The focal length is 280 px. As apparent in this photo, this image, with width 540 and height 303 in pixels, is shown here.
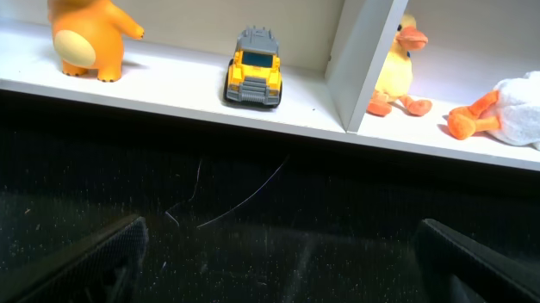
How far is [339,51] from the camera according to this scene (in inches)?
15.35

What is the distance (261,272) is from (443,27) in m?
0.406

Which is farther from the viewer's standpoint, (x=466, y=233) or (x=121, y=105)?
(x=466, y=233)

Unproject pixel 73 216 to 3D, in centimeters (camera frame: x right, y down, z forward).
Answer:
(-19.0, 6.3, 26.4)

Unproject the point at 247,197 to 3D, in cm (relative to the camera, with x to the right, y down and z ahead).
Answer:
(-2.6, 5.4, 32.5)

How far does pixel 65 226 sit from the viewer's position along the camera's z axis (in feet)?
0.829

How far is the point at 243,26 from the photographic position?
440mm

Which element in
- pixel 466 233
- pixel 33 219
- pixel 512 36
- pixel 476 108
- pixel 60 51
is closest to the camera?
pixel 33 219

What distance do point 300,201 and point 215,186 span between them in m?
0.102

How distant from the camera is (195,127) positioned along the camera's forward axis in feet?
1.398

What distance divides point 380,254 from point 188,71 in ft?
1.062

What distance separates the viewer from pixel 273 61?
30.9cm

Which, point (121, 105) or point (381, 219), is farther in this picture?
point (381, 219)

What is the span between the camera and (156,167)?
0.341m

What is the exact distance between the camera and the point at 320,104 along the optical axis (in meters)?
0.364

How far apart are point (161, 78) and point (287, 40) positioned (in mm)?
215

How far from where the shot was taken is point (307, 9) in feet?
1.398

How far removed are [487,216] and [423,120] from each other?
0.502ft

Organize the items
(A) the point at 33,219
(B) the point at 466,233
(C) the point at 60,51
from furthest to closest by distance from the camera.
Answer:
(B) the point at 466,233, (C) the point at 60,51, (A) the point at 33,219

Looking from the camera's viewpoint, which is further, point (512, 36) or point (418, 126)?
point (512, 36)

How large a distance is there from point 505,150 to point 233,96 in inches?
13.11

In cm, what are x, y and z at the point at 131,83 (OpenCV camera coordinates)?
(-16.0, -7.8, 31.7)

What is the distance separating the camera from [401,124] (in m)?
0.356
